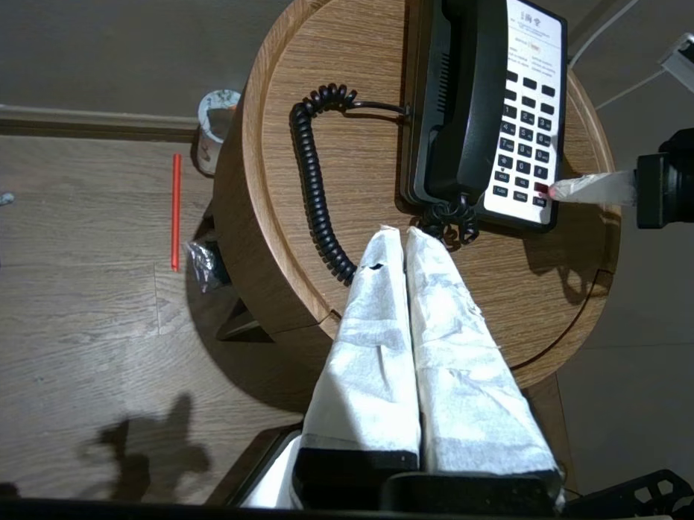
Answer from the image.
which is nearer, the point at [352, 27] or the point at [235, 434]
Use a full sentence.

Of the point at [352, 27] and the point at [235, 434], the camera is closer to the point at [352, 27].

which is nearer, the point at [215, 449] or the point at [598, 301]
Use a full sentence.

Of the point at [215, 449] and the point at [598, 301], the camera is closer to the point at [598, 301].

which is nearer, the point at [484, 71] or the point at [26, 284]
Use a full sentence.

Of the point at [484, 71] and the point at [26, 284], the camera is closer to the point at [484, 71].

Looking at this photo, what's the depth of the point at [44, 277]? No need to be exact. Use a full sentence.

The distance from the camera to the point at [44, 277] is 819 millimetres.

need distance the point at [26, 284] to the point at [484, 71]
No need to be exact. Use a full sentence.

The real-world distance between the point at [26, 284] and the point at [484, 71] is approximately 795 millimetres.

